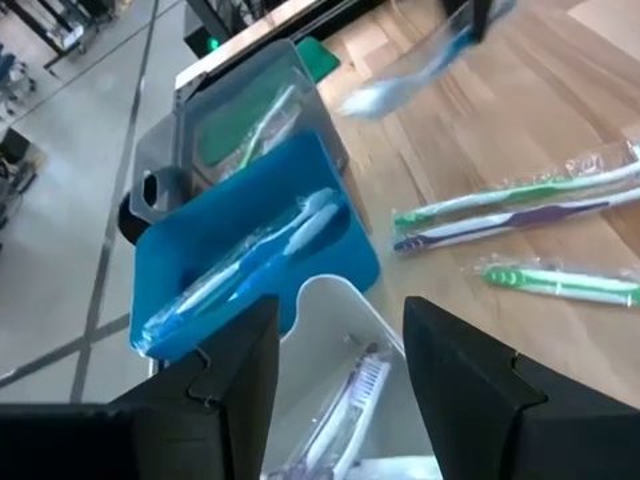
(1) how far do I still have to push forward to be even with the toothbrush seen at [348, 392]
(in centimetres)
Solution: roughly 11.1 centimeters
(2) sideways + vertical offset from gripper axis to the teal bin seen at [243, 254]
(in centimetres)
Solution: 6.5 centimeters left, 6.7 centimeters down
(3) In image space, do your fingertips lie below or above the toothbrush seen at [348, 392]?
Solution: above
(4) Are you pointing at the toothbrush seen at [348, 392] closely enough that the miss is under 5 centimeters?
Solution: no
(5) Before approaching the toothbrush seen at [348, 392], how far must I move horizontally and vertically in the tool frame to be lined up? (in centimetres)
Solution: 1.1 centimeters right, 11.3 centimeters down
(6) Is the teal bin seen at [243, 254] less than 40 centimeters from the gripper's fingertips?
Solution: yes
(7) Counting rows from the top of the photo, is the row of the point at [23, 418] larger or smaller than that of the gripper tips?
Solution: larger
